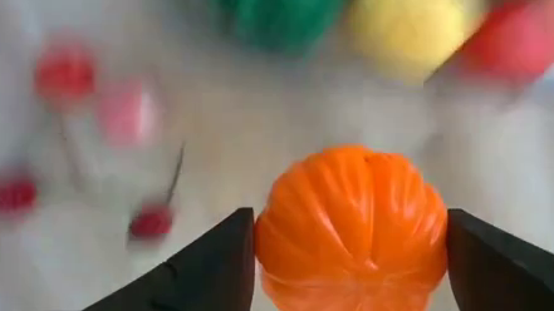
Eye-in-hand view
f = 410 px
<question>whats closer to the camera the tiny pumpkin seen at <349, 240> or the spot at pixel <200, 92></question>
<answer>tiny pumpkin seen at <349, 240></answer>
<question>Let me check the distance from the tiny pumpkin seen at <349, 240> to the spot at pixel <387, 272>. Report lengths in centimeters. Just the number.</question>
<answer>1.3</answer>
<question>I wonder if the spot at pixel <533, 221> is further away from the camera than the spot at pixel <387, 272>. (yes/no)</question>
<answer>Yes</answer>
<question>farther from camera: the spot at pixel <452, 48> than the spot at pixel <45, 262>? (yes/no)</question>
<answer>No</answer>
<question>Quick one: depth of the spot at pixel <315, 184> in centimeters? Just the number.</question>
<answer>9.0</answer>
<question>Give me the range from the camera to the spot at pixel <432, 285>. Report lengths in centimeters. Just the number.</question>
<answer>9.8</answer>
